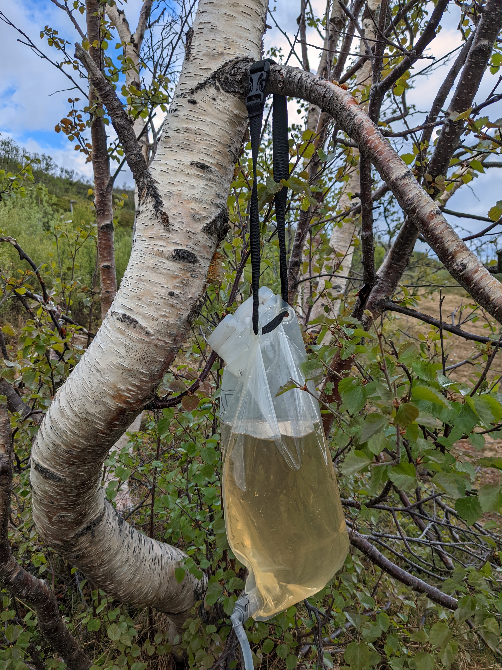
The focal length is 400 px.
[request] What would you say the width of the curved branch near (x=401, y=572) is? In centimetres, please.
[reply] 1.8
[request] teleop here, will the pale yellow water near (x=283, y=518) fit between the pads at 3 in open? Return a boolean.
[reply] False
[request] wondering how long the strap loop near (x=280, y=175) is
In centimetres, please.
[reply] 29.3
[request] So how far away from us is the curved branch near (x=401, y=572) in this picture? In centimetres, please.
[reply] 68.2
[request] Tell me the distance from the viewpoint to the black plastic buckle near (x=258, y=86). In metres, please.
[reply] 0.427
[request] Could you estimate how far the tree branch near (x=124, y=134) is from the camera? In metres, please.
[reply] 0.506
